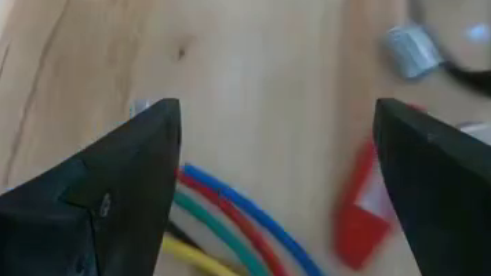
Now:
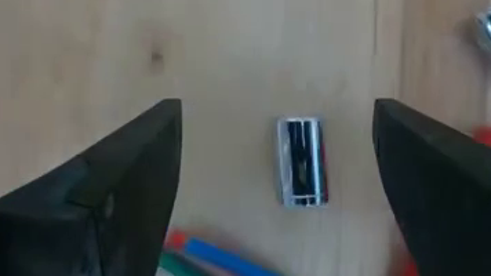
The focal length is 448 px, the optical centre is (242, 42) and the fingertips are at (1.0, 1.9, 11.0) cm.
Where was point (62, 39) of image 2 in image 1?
[118, 38]
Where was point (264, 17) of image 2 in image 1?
[253, 31]
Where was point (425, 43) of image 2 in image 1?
[354, 50]
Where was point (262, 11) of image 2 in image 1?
[252, 28]
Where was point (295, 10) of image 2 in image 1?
[272, 28]
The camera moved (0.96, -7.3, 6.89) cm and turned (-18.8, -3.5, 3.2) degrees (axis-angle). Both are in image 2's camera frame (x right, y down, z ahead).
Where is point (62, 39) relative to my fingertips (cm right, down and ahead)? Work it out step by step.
In image 1: (118, 38)
Lens distortion: small
Corrected for the turn = (118, 38) rotated by (18.8, 3.5, -3.2) degrees = (137, -107)
Parallax in y = -107 − 39 = -146 px
Pixels from centre = -107 − 42 = -149 px
Depth = (focal length × move down − pixels from centre × move ahead) / parallax = (448 × (-7.3) − (-149) × 6.89) / (-146) = (-3270.4 − (-1026.61)) / (-146) = -2243.79 / (-146) = 15.4 cm
Right of the camera = (x − centre x) × depth / focal length = (62 − 242) × 15.4 / 448 = -6.2 cm
Down from the camera = (y − centre y) × depth / focal length = (39 − 42) × 15.4 / 448 = -0.1 cm
Offset = (right, down, depth) − fingertips = (-6.2, -0.1, 15.4) − (1.0, 1.9, 11.0) = (-7.2, -2.0, 4.4) cm
Would the fingertips close on that exact spot? no
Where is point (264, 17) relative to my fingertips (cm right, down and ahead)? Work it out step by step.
In image 1: (253, 31)
Lens distortion: small
Corrected for the turn = (253, 31) rotated by (18.8, 3.5, -3.2) degrees = (277, -125)
Parallax in y = -125 − 17 = -142 px
Pixels from centre = -125 − 42 = -167 px
Depth = (focal length × move down − pixels from centre × move ahead) / parallax = (448 × (-7.3) − (-167) × 6.89) / (-142) = (-3270.4 − (-1150.63)) / (-142) = -2119.77 / (-142) = 14.9 cm
Right of the camera = (x − centre x) × depth / focal length = (264 − 242) × 14.9 / 448 = 0.7 cm
Down from the camera = (y − centre y) × depth / focal length = (17 − 42) × 14.9 / 448 = -0.8 cm
Offset = (right, down, depth) − fingertips = (0.7, -0.8, 14.9) − (1.0, 1.9, 11.0) = (-0.3, -2.7, 3.9) cm
Would the fingertips close on that exact spot? no
